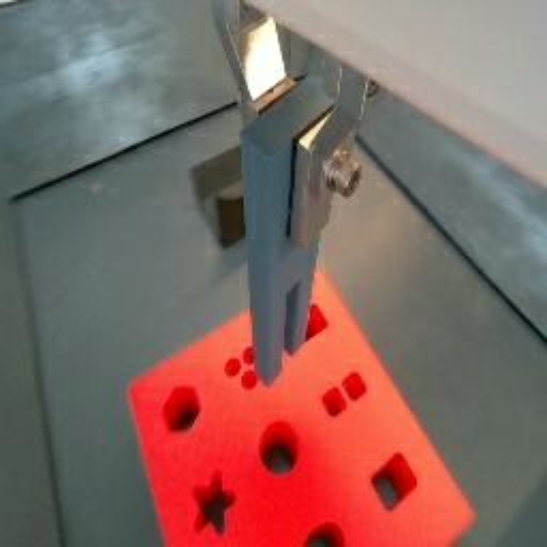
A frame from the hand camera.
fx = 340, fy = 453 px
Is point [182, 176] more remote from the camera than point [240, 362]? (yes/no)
Yes
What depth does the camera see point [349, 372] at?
33.3 cm
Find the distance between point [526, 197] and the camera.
42.5 cm
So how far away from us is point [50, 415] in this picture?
36.1 cm
